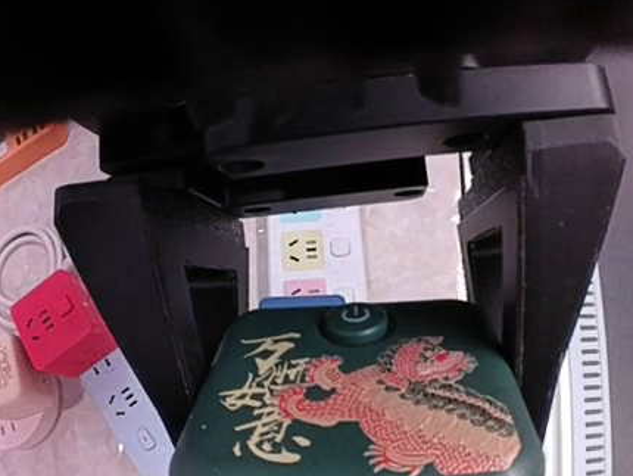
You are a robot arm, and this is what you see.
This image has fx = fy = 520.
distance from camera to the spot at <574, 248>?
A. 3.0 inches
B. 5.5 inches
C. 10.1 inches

A

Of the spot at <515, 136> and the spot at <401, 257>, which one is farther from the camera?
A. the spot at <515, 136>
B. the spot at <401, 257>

B

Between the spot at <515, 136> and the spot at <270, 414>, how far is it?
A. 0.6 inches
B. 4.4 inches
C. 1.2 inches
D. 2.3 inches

D

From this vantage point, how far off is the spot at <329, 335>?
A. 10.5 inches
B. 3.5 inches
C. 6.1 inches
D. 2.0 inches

B

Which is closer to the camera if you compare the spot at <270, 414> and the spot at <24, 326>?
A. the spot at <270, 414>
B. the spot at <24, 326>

A

